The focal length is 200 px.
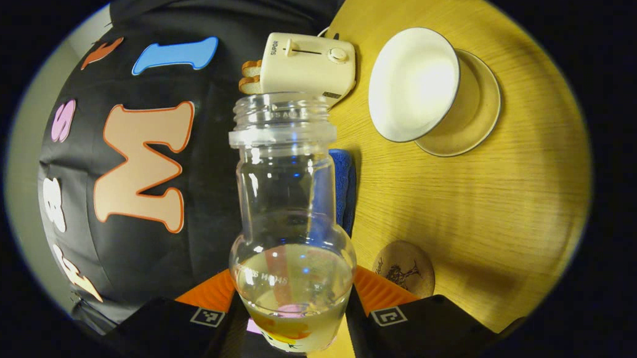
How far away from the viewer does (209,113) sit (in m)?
0.477

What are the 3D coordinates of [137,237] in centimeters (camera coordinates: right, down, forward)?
(-54.2, 20.3, 38.5)

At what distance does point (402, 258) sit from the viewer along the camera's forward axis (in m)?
0.179

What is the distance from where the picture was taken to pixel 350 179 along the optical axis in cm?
30.3

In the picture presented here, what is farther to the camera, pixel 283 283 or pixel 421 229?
pixel 421 229

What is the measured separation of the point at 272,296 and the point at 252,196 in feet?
0.171

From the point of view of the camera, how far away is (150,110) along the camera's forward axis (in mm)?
395

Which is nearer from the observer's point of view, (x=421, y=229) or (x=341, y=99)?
(x=421, y=229)

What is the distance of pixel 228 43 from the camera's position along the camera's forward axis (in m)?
0.471

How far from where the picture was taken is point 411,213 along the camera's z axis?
18.5 cm

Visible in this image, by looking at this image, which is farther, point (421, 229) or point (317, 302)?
point (421, 229)

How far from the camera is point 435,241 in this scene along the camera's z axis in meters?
0.144

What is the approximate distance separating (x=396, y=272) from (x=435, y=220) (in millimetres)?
82

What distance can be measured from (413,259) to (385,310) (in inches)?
4.64

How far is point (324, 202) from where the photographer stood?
83mm

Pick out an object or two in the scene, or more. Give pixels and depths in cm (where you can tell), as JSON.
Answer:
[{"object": "open white teacup", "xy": [414, 82]}, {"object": "wooden table", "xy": [488, 215]}, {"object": "round cork coaster", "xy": [404, 267], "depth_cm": 17.2}, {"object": "cream toaster", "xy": [307, 67], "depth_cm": 31.0}, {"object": "folded blue towel", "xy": [342, 183], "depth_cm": 29.3}]

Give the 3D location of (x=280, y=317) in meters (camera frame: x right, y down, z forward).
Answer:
(-0.015, 0.073, 0.069)

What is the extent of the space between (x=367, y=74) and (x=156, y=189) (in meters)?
0.607
